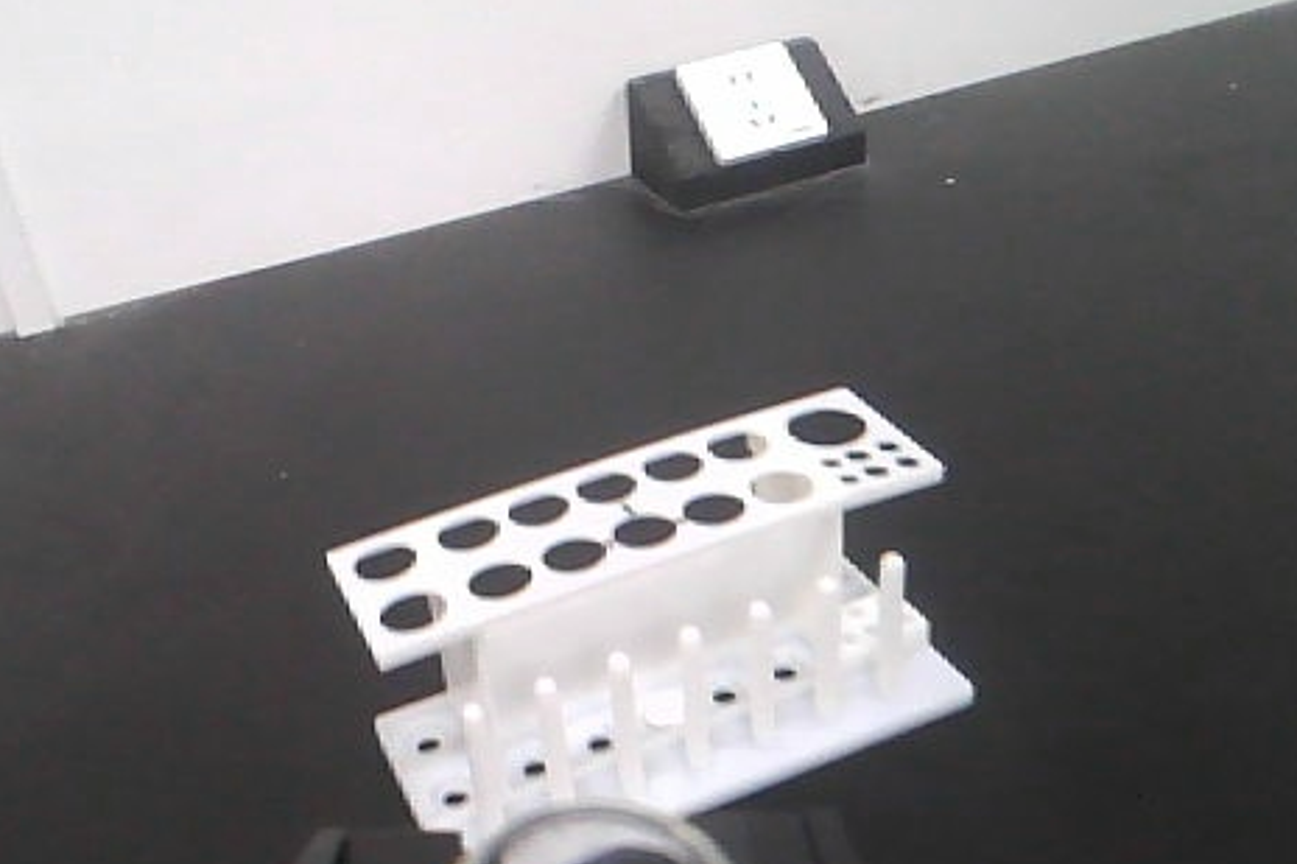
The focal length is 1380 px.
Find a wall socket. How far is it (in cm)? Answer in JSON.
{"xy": [753, 104], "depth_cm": 96.6}
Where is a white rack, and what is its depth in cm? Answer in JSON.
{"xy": [652, 624], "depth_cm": 50.9}
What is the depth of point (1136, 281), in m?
0.80
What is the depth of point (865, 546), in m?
0.62
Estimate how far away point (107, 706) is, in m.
0.59
